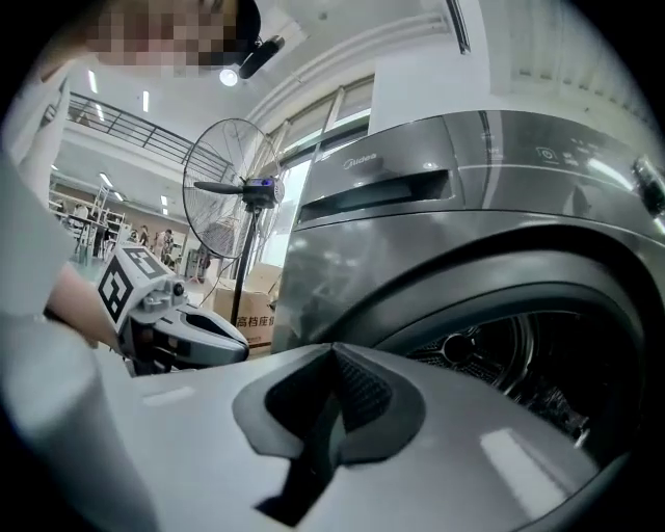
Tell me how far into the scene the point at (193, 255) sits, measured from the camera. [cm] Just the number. 304.8
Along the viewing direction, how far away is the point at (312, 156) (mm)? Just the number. 2016
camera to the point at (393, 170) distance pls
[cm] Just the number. 13.2
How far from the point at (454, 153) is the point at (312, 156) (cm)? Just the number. 251.1
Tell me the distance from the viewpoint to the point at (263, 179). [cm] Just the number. 68.2
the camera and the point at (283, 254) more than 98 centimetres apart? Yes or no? yes
